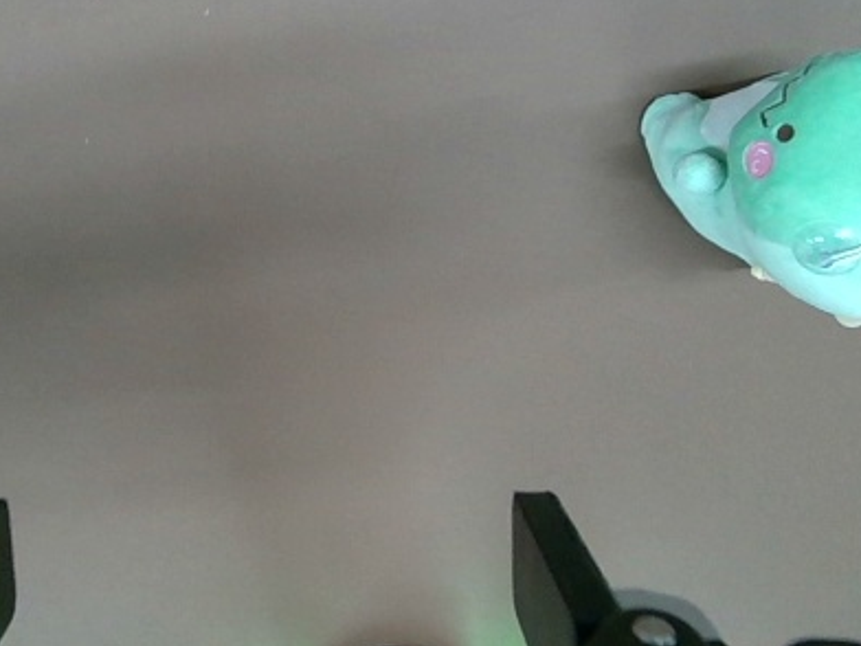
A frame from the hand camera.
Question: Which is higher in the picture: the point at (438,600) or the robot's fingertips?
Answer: the robot's fingertips

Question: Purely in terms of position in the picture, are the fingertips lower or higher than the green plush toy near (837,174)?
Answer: lower

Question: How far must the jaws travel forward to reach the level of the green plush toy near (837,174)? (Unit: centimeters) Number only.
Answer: 20.1

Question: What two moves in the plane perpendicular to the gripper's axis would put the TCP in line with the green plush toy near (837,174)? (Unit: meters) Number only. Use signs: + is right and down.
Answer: (0.234, -0.048)

